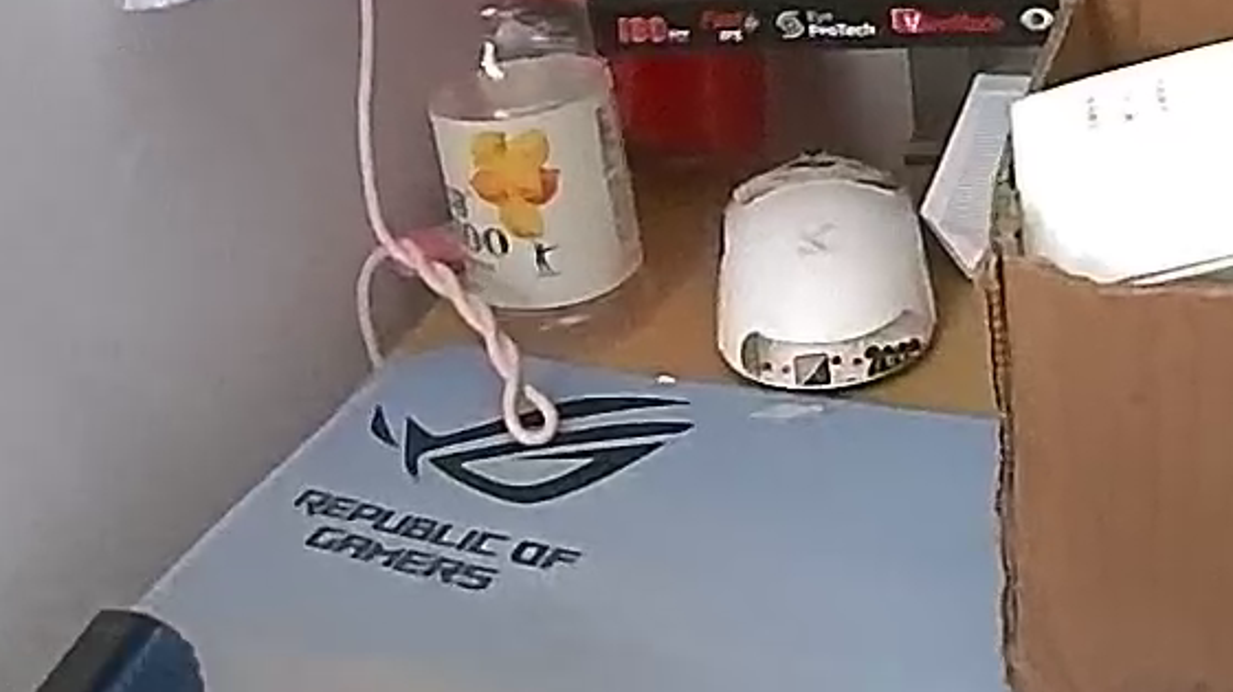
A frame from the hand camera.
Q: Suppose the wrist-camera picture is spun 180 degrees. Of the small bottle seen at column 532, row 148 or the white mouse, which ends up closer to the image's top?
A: the white mouse
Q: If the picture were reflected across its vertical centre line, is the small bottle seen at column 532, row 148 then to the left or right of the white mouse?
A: right
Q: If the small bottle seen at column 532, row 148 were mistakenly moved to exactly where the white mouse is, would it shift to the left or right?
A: right
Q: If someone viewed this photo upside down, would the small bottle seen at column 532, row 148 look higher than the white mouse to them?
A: no
